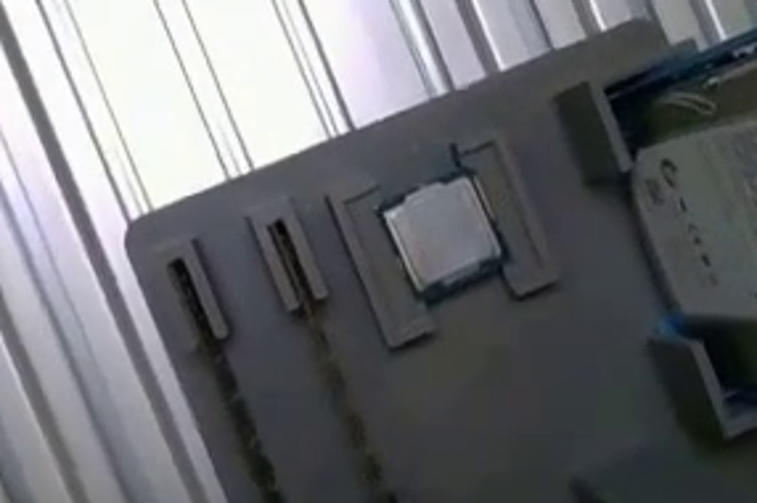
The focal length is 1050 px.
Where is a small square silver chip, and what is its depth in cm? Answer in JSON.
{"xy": [443, 231], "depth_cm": 35.9}
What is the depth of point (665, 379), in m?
0.369
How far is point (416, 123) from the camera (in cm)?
37.0
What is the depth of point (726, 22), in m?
0.377
